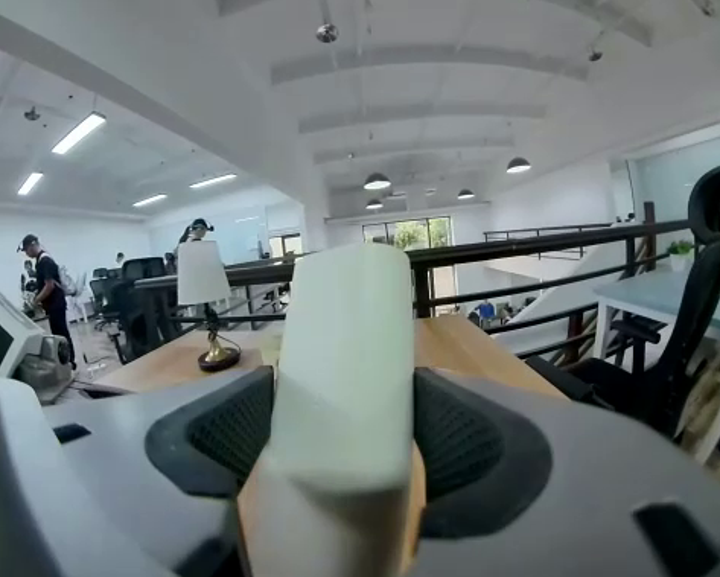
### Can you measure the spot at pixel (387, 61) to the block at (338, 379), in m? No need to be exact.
4.0 m

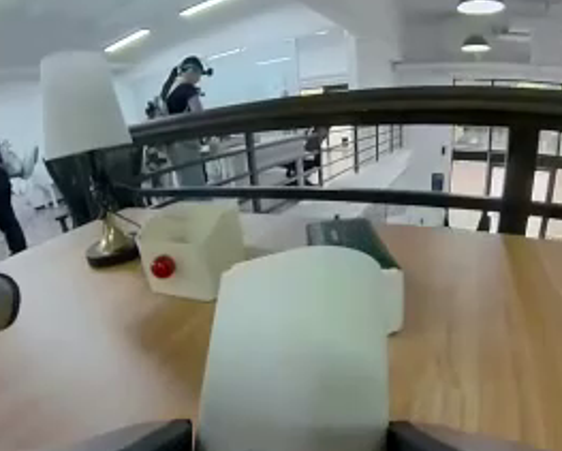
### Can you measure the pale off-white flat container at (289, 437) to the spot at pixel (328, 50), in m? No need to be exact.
5.9 m

